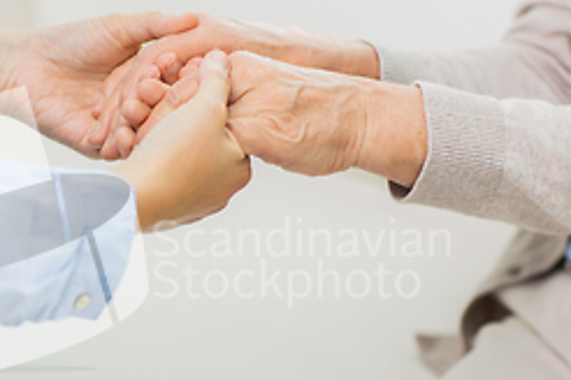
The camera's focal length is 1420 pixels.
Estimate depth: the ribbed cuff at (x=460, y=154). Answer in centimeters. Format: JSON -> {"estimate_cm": 94.1}
